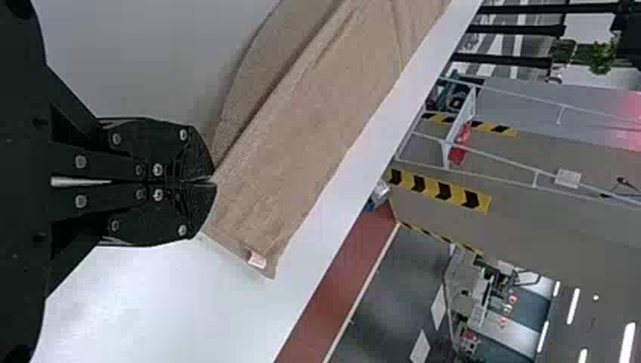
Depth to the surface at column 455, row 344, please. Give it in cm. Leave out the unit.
1145.8
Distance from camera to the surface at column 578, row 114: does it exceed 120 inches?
nope
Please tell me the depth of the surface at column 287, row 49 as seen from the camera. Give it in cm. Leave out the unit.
34.3
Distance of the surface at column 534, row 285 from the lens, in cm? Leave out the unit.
1149.3
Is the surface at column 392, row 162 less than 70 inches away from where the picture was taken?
nope
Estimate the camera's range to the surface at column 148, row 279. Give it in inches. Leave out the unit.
11.7
